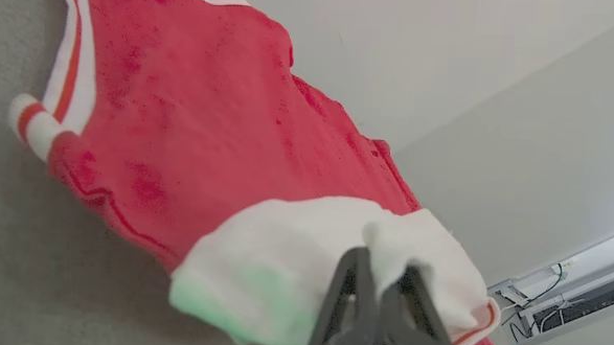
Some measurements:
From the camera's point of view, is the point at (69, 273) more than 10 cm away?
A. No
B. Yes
B

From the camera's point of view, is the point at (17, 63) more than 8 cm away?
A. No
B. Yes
B

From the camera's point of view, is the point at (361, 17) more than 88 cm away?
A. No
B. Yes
A

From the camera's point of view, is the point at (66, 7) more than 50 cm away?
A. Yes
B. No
B

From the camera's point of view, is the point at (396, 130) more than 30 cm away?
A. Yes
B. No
A

